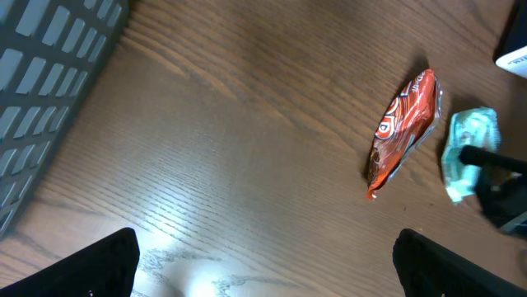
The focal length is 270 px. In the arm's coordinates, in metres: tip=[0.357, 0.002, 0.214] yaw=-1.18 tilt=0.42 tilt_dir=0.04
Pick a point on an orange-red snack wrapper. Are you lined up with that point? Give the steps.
Orange-red snack wrapper: pixel (412, 115)
Where the gripper would land: (235, 165)
Error right in the image ≈ 0.205 m
Error up in the image ≈ 0.060 m
Image right, in the arm's axes = (cos(yaw), sin(yaw)) = (cos(-1.18), sin(-1.18)) = (0.381, -0.925)
Image up, in the arm's axes = (-sin(yaw), cos(yaw)) = (0.925, 0.381)
Move = error right × image right + error up × image up = 0.205 × (0.381, -0.925) + 0.060 × (0.925, 0.381) = (0.134, -0.167) m
Goal = tip + move = (0.357, 0.002) + (0.134, -0.167) = (0.491, -0.165) m
Distance to move = √(0.134² + (-0.167)²) = 0.214 m
Lined up (within 0.02 m)? 0.214 ≥ 0.02, so no
